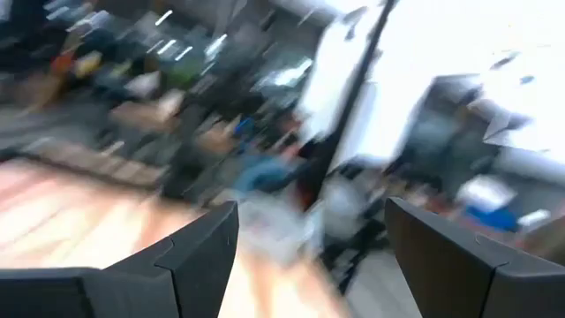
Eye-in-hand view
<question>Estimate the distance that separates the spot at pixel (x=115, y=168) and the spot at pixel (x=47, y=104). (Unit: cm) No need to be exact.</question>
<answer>393</answer>
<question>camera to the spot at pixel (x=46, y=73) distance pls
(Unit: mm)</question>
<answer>3509</answer>
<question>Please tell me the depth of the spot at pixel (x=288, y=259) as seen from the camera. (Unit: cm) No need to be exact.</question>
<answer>60</answer>
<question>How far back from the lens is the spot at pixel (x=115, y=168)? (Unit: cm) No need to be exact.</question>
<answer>78</answer>
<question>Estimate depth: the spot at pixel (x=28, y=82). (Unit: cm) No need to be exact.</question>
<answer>347</answer>
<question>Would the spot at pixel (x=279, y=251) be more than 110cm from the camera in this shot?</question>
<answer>no</answer>
